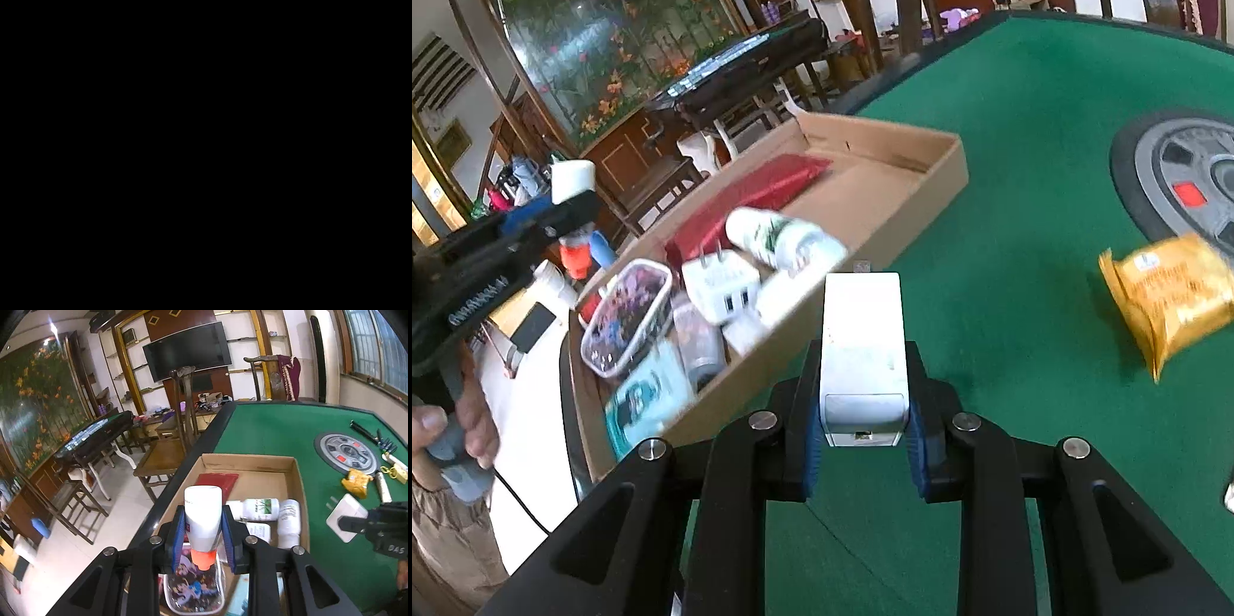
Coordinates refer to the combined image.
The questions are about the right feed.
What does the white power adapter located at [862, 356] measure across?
Looks like 2.3 cm.
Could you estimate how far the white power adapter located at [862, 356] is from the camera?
9.6 cm, roughly.
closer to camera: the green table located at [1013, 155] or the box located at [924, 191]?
I'd say the box.
